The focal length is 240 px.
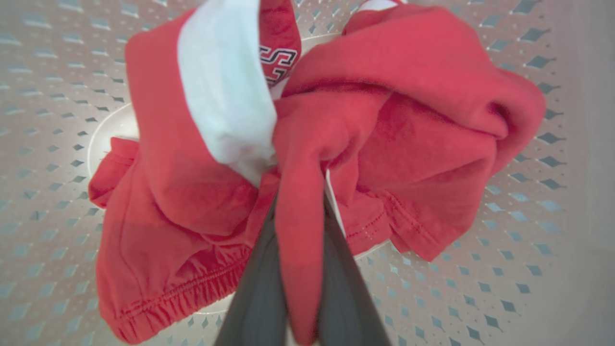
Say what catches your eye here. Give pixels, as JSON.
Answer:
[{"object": "red garment", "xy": [284, 29]}]

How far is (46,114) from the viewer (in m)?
0.11

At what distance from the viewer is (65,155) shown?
0.13 m

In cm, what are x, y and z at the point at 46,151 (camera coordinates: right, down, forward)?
(-13.7, -0.8, 11.6)

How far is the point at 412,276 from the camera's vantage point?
6.68 inches

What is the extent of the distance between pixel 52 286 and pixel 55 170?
0.06 meters

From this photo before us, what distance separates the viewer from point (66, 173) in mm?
131

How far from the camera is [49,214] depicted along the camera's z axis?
0.12 metres

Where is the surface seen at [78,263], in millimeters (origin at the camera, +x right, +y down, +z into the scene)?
(-138, 58, 134)

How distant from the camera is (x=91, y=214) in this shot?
0.485ft

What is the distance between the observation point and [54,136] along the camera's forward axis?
0.12m

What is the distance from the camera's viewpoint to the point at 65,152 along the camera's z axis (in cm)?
12.6
